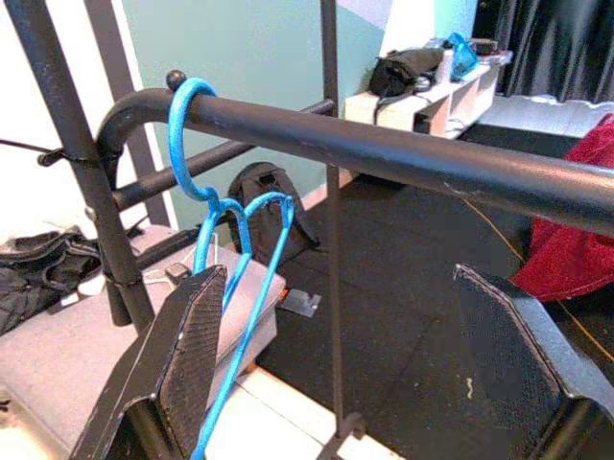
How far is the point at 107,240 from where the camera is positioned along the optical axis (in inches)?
10.15

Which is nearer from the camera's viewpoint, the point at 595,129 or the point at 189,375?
the point at 189,375

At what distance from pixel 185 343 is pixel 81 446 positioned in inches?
0.93

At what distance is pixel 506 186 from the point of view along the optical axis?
118 mm

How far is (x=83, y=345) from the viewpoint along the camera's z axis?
2.571 feet

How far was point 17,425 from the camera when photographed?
3.309ft

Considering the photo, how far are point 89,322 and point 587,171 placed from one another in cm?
94.0

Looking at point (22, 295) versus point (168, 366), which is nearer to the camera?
point (168, 366)

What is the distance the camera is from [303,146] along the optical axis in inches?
6.03

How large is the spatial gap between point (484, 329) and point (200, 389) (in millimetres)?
69

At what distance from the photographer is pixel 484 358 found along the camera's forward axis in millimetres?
93

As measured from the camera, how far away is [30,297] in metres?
0.857

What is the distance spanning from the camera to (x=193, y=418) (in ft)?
0.269

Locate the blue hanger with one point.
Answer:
[243, 230]

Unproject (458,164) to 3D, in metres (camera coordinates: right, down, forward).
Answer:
(0.050, -0.020, 0.125)

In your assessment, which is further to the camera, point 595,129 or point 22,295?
point 595,129

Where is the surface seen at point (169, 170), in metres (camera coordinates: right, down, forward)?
(-0.104, -0.043, 0.294)

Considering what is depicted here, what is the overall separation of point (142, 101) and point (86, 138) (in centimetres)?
5.5
